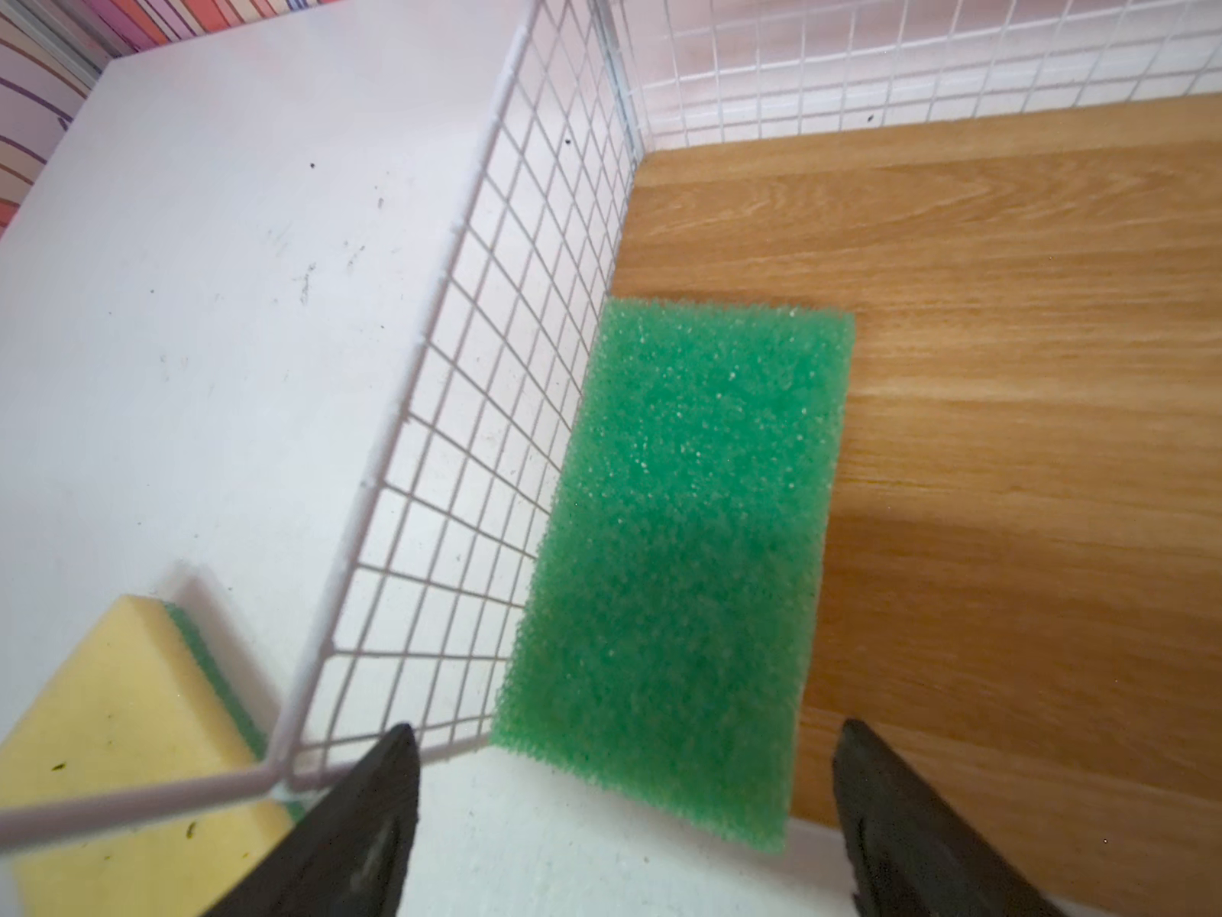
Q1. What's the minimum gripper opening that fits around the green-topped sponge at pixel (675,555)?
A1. 6.6 centimetres.

